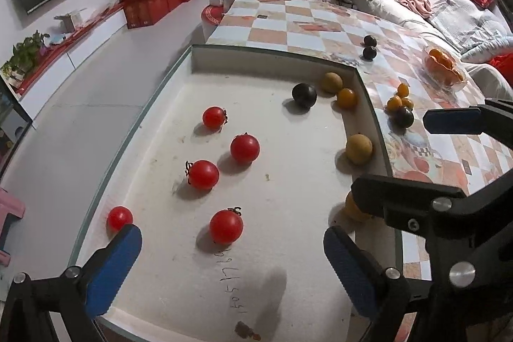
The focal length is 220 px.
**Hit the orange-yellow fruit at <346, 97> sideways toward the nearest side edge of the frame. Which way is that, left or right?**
Right.

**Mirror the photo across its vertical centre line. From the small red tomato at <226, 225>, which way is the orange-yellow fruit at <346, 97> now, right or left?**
Left.

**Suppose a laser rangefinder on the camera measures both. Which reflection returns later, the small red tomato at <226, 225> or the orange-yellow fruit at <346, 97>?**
The orange-yellow fruit.

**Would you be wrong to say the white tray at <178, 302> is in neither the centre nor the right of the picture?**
No.

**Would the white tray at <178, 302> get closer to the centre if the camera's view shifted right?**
No.

